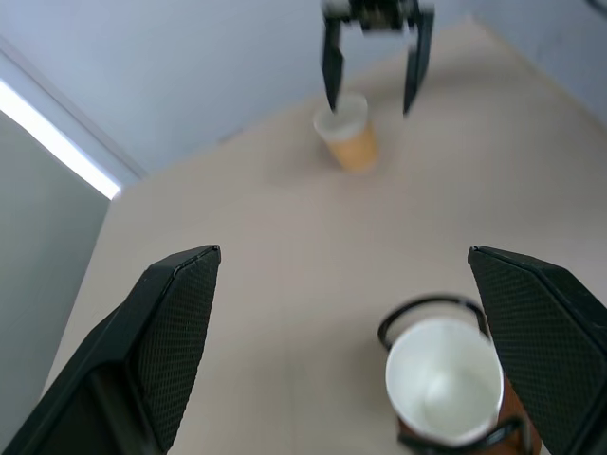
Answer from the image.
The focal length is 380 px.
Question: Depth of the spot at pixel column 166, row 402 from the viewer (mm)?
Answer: 69

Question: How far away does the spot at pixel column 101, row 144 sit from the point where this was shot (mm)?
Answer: 977

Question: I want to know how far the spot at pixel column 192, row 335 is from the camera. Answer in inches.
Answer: 3.2

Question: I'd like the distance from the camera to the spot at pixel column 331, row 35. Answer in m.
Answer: 0.320

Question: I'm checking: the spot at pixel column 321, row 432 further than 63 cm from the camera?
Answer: no

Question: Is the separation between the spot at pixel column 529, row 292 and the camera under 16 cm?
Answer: yes

